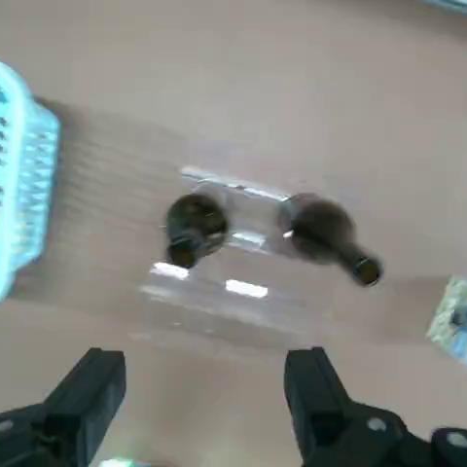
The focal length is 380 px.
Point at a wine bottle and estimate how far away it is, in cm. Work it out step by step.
Pixel: (320, 231)
Edges: (320, 263), (344, 211)
Size in pixels = √((344 − 320)² + (263 − 211)²) = 57 px
Physical size ≈ 7.2 cm
Distance = focal length × physical size ÷ size in pixels = 380 × 7.2 ÷ 57 = 48.0 cm
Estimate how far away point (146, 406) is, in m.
0.712
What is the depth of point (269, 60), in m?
0.604
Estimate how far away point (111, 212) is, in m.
0.645
